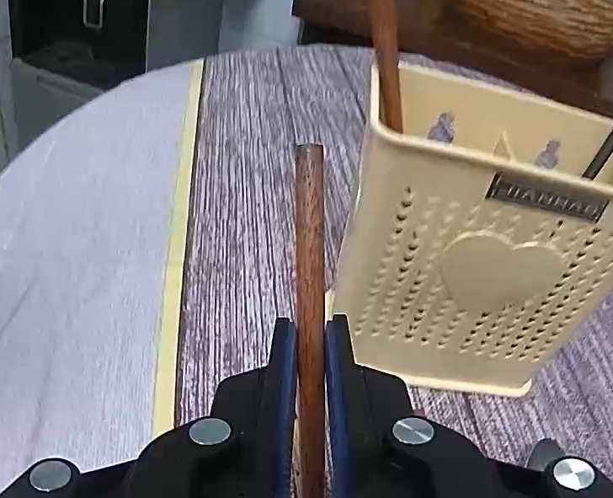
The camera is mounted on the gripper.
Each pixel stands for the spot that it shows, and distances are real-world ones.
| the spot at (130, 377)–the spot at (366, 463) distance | 8.2 inches. |
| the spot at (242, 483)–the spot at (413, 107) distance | 7.8 inches. |
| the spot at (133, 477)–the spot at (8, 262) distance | 10.9 inches. |
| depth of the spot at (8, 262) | 11.5 inches. |
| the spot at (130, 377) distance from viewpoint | 10.1 inches. |
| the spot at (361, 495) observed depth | 2.8 inches. |
